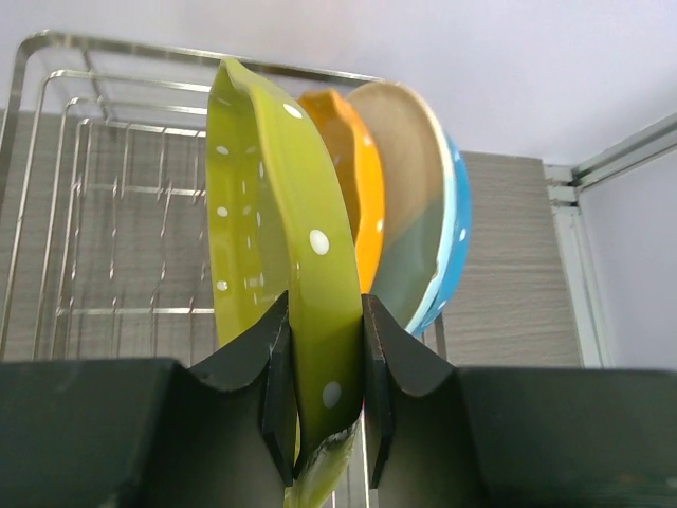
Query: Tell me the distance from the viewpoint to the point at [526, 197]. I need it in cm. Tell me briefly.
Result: That's 52.0 centimetres.
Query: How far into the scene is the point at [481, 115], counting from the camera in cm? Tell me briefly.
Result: Around 44.1 centimetres.
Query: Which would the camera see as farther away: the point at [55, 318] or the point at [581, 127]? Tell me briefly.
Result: The point at [581, 127] is the more distant one.
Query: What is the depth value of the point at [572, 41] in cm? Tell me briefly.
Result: Estimated at 34.2 centimetres.
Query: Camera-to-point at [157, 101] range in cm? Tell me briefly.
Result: The depth is 37.5 centimetres.
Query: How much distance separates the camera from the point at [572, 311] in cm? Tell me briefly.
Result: That's 50.6 centimetres.
